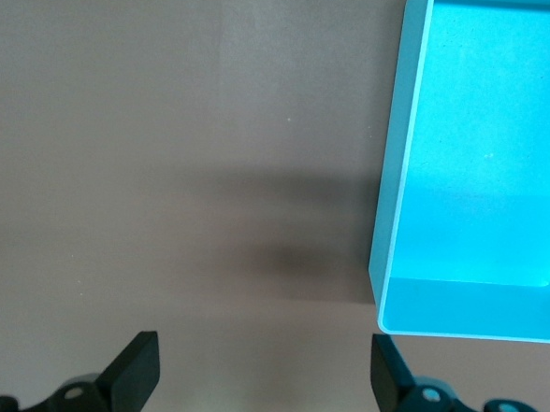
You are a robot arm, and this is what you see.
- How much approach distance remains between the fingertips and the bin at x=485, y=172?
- Roughly 23.7 centimeters.
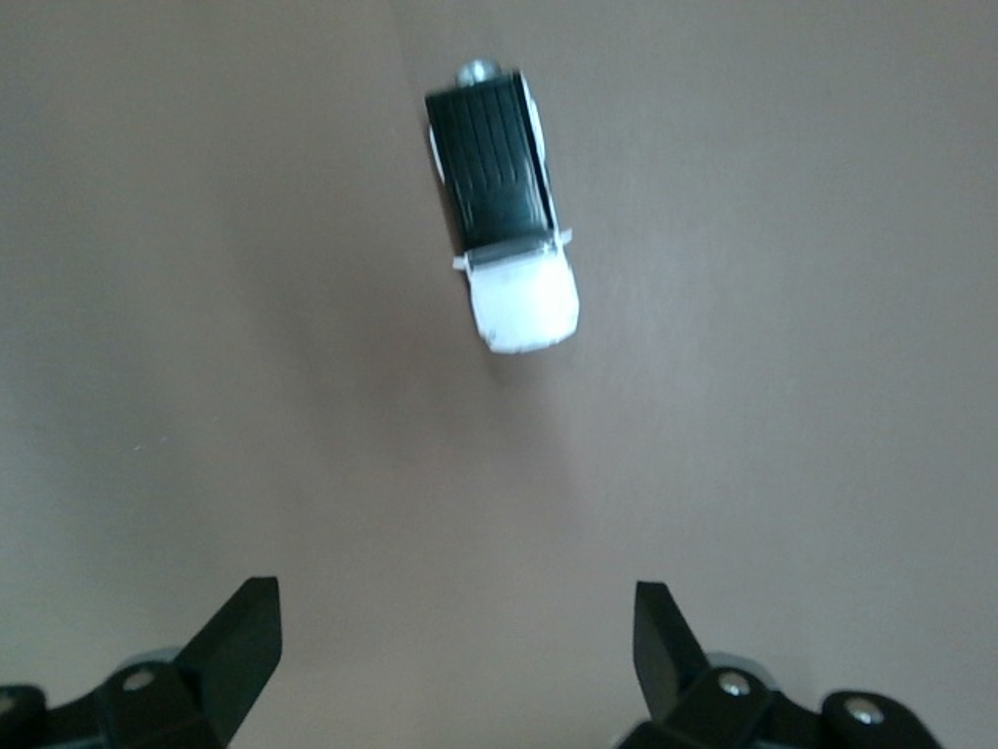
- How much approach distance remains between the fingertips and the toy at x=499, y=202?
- Roughly 11.9 centimeters.
